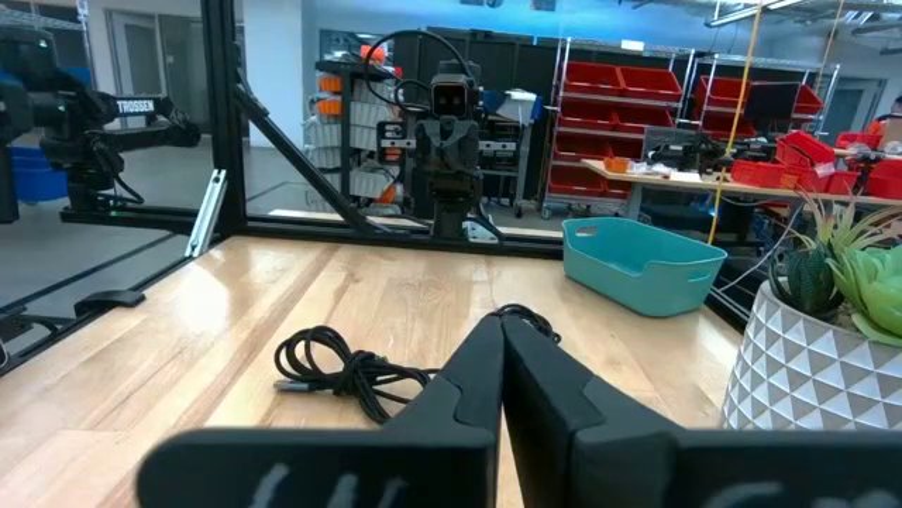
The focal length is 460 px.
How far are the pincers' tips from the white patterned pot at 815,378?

Estimated at 28 centimeters.

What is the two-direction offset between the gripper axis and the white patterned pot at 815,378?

The gripper should go 22 centimeters to the right and 12 centimeters down.

